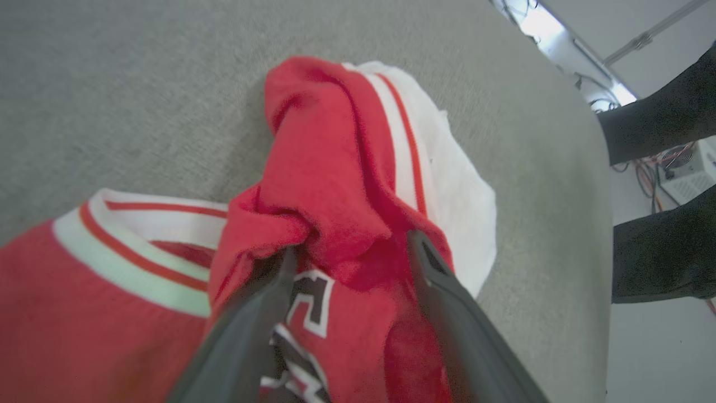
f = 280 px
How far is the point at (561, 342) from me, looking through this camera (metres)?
about 0.193 metres

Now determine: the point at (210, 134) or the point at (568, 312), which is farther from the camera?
the point at (568, 312)

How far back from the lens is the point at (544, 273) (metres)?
about 0.205 metres

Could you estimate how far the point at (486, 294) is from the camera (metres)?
about 0.172 metres

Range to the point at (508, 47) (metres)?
about 0.302 metres

